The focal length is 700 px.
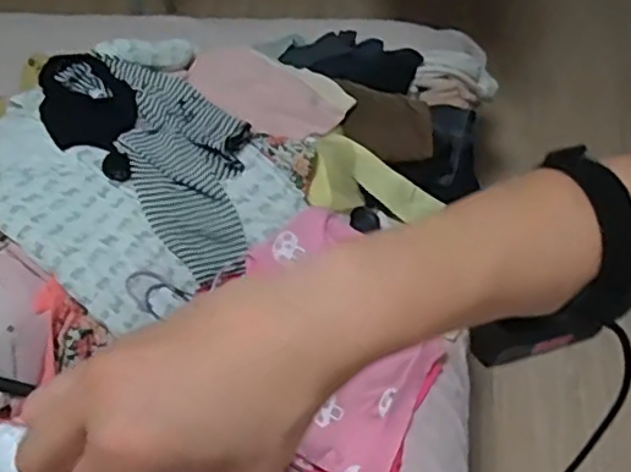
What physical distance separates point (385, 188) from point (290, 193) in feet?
0.641

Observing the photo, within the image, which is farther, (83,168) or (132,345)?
(83,168)

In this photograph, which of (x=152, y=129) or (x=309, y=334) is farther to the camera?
(x=152, y=129)

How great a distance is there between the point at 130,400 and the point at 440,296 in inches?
4.73

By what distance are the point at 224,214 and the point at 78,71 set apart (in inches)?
13.03

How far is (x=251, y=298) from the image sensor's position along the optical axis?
0.269 meters

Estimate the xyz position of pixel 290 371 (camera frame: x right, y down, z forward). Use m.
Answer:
(-0.009, 0.051, 0.261)

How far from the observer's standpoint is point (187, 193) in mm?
935

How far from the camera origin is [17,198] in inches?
35.04

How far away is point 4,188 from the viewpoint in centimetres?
90.2

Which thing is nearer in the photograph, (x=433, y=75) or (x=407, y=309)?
(x=407, y=309)

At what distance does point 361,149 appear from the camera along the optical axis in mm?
1099

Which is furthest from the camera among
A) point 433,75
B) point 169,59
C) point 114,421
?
point 433,75

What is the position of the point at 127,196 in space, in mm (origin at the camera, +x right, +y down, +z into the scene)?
(-247, -52, 924)

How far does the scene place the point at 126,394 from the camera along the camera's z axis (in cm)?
24.8

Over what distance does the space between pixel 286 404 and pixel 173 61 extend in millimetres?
976

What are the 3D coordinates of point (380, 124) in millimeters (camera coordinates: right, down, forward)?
(105, -179, 1118)

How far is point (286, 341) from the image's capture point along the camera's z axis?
0.263 m

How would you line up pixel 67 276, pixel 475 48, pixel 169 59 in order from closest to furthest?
pixel 67 276
pixel 169 59
pixel 475 48

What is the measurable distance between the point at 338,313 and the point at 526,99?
208.5 cm

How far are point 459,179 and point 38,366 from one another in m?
0.730

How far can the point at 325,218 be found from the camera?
995 mm

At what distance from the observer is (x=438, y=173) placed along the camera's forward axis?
3.856ft
